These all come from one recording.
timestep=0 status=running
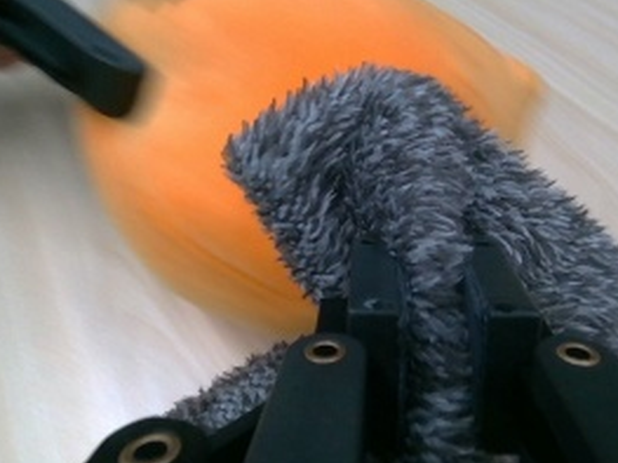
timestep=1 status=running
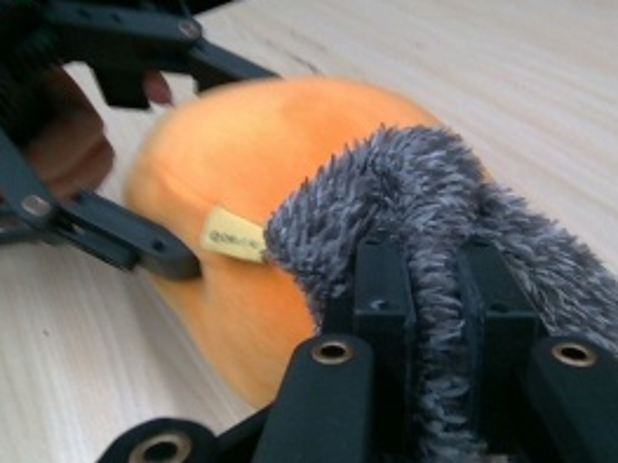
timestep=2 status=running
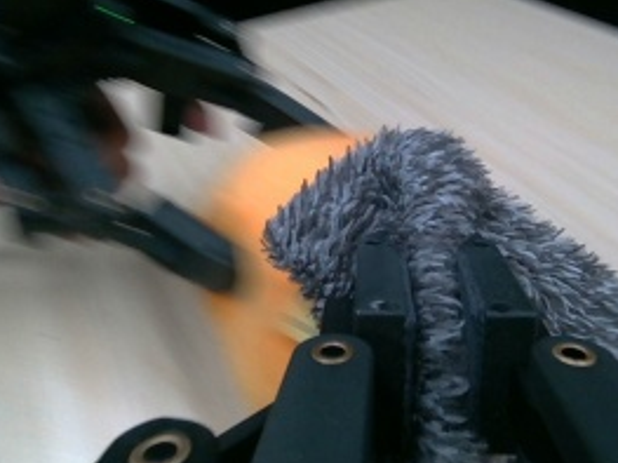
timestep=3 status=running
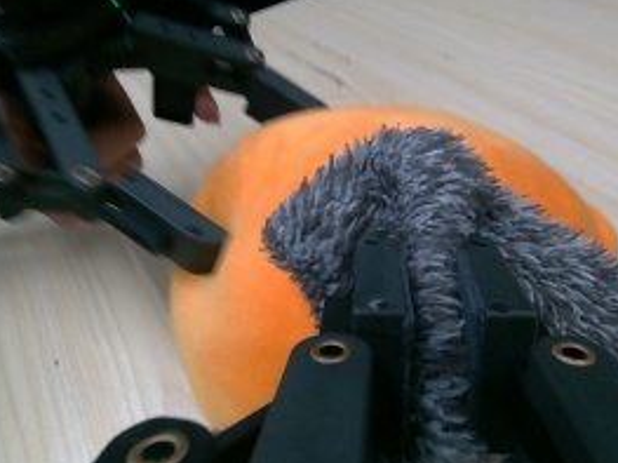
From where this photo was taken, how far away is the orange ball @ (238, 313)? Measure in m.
0.128 meters or so.
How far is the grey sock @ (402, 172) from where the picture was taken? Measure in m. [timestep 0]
0.099 meters.
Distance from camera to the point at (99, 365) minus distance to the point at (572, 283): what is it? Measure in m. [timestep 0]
I'd say 0.087 meters.
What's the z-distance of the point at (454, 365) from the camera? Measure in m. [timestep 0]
About 0.080 meters.
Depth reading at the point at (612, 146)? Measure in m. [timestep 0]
Depth: 0.216 meters.
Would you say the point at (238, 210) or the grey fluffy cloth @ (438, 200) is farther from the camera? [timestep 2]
Probably the point at (238, 210).
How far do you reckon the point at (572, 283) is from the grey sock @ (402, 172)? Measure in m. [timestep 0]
Estimated: 0.042 meters.
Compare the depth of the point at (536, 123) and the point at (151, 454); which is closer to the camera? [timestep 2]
The nearer one is the point at (151, 454).
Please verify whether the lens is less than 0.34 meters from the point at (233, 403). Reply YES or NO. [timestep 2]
YES
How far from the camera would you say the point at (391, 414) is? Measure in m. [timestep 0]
0.074 meters from the camera.
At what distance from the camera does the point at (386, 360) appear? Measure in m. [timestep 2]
About 0.072 meters from the camera.
